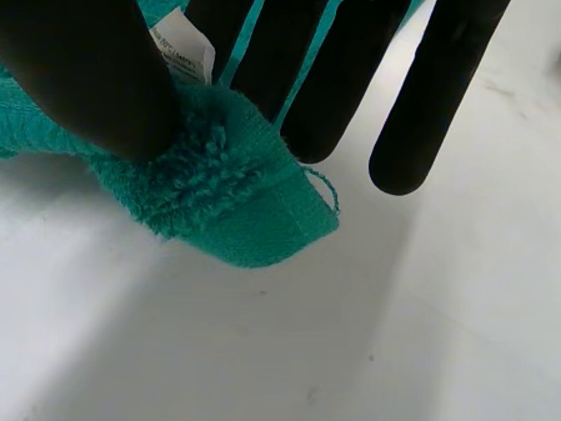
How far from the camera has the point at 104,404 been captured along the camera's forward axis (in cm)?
13.0

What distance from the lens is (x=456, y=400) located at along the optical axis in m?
0.163

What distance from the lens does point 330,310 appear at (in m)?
0.166

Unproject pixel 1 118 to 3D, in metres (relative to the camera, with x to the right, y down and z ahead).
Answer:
(-0.082, -0.027, 0.138)

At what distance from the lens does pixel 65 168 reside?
164 millimetres

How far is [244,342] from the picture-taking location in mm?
151

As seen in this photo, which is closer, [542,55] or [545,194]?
[545,194]

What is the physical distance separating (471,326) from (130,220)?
0.124 m

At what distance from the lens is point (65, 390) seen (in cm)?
12.9

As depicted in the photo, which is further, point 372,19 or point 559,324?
point 559,324

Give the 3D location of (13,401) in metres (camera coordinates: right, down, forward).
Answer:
(-0.068, 0.049, 0.124)

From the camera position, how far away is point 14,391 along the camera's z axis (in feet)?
0.409

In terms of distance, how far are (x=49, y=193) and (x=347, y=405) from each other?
0.115m

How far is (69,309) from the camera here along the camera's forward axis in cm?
13.9

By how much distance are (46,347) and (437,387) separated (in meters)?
0.119

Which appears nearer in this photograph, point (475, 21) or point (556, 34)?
point (475, 21)

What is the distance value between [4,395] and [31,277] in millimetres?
33

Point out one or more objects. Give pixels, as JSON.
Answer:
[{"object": "small white label", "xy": [180, 43]}]
